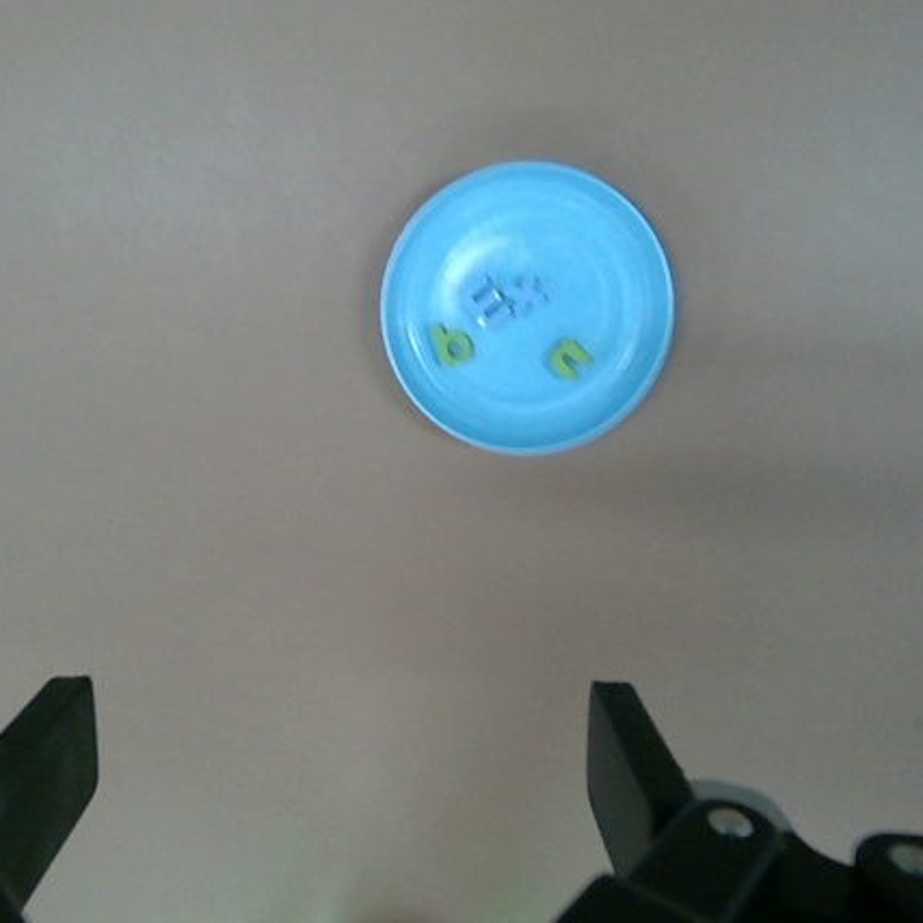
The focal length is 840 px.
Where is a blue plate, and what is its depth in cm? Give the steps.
Location: (528, 295)
Opposite edges: (381, 308), (673, 308)
Size in pixels = 673 - 381 = 292 px
True size: about 20.0 cm
Depth = focal length * true size / size in pixels = 840 * 20.0 / 292 = 57.5 cm
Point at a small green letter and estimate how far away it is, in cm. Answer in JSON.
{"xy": [452, 344], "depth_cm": 60.4}
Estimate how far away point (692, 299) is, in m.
0.592
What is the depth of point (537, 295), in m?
0.594
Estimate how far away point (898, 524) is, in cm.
61.1
